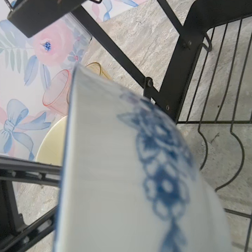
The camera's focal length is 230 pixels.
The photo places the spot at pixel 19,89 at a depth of sixty-two centimetres.
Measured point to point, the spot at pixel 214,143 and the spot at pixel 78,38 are sixty centimetres apart.
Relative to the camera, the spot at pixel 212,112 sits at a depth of thirty-two centimetres.
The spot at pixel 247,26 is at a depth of thirty-five centimetres.
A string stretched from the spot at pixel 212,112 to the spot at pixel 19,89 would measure fifty-one centimetres.
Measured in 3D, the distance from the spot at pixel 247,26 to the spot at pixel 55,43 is fifty-three centimetres.
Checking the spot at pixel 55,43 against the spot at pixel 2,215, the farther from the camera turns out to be the spot at pixel 55,43.
